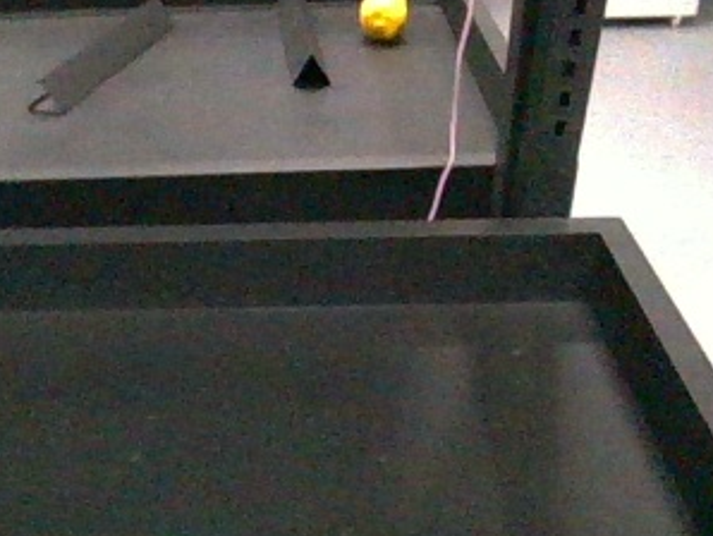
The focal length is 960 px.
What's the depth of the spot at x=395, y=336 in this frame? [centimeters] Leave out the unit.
79.1
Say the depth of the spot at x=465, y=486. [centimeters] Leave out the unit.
64.7
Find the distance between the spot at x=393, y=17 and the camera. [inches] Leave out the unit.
53.4
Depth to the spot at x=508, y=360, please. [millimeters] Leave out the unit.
767
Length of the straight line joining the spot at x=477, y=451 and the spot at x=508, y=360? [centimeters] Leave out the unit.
11.2
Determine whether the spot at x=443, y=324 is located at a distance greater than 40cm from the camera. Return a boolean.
true
